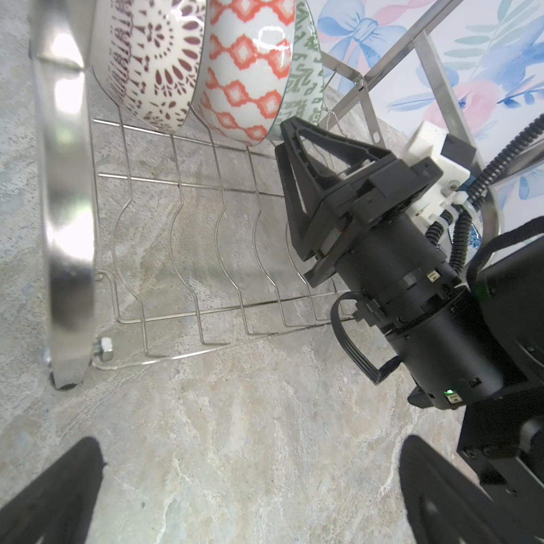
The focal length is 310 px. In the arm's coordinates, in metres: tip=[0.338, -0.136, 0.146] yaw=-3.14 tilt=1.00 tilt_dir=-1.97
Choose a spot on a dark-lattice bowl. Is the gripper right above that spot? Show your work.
Dark-lattice bowl: pixel (152, 54)
Going straight down, the gripper lands at: (137, 437)
Gap right in the picture ≈ -0.045 m (as if seen from straight overhead; perspective puts the point's pixel right of the landing spot)
Gap up in the picture ≈ 0.174 m
Picture right, in the arm's axes = (cos(yaw), sin(yaw)) = (cos(-3.14), sin(-3.14)) = (-1.000, -0.002)
Picture up, in the arm's axes = (-sin(yaw), cos(yaw)) = (0.002, -1.000)
Move = gap right × picture right + gap up × picture up = -0.045 × (-1.000, -0.002) + 0.174 × (0.002, -1.000) = (0.045, -0.174) m
Target = tip + move = (0.338, -0.136) + (0.045, -0.174) = (0.383, -0.310) m
Distance to move = √(0.045² + (-0.174)²) = 0.180 m
Lined up (within 0.02 m)? 0.180 ≥ 0.02, so no
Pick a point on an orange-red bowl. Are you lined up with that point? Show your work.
Orange-red bowl: pixel (241, 70)
Going straight down, the gripper lands at: (137, 437)
Gap right in the picture ≈ 0.004 m
Gap up in the picture ≈ 0.188 m
Picture right, in the arm's axes = (cos(yaw), sin(yaw)) = (cos(-3.14), sin(-3.14)) = (-1.000, -0.002)
Picture up, in the arm's axes = (-sin(yaw), cos(yaw)) = (0.002, -1.000)
Move = gap right × picture right + gap up × picture up = 0.004 × (-1.000, -0.002) + 0.188 × (0.002, -1.000) = (-0.004, -0.188) m
Target = tip + move = (0.338, -0.136) + (-0.004, -0.188) = (0.334, -0.324) m
Distance to move = √((-0.004)² + (-0.188)²) = 0.188 m
Lined up (within 0.02 m)? 0.188 ≥ 0.02, so no
